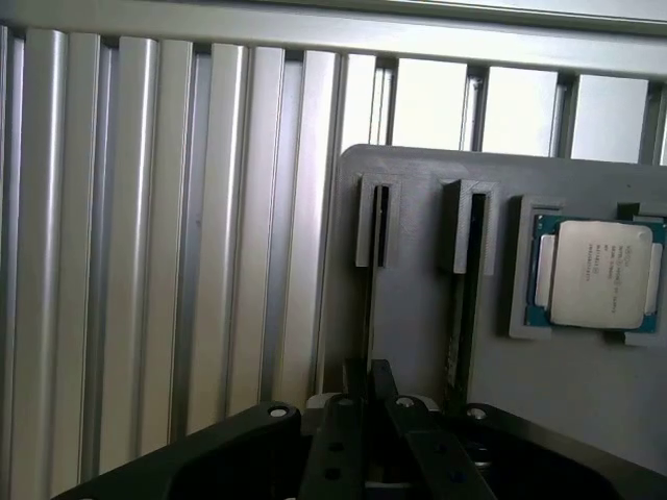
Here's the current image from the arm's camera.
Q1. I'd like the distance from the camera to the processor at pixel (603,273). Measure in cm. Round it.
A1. 16

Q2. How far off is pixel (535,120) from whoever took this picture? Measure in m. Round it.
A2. 0.18

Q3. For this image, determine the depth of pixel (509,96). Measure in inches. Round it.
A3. 7

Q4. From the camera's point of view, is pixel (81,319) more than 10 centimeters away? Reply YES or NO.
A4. YES

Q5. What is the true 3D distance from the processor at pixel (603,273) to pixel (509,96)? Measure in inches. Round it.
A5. 3

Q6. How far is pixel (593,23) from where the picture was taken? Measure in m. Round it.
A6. 0.18

